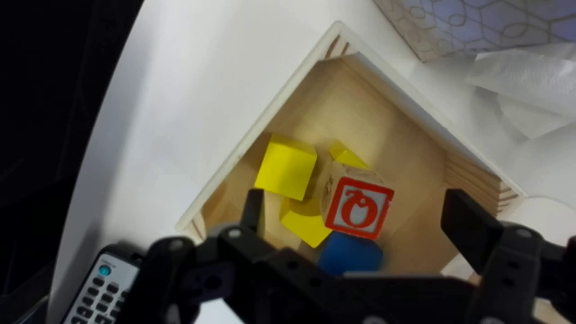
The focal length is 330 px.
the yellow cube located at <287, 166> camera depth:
17.2 centimeters.
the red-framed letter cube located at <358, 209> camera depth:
15.5 centimeters.
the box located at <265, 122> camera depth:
14.6 centimeters.
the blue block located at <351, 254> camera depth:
21.0 centimeters.
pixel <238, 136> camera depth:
21.5 centimeters.
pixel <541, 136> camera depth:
22.1 centimeters.
